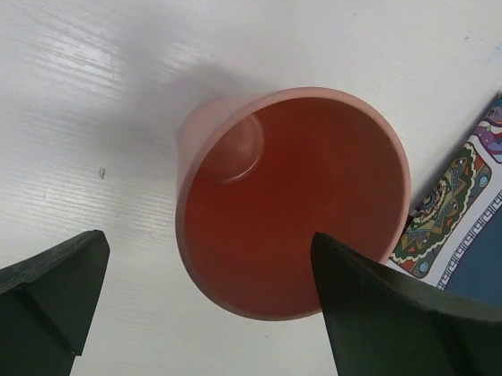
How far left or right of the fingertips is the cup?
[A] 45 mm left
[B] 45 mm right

B

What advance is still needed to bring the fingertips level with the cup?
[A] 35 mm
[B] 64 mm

B

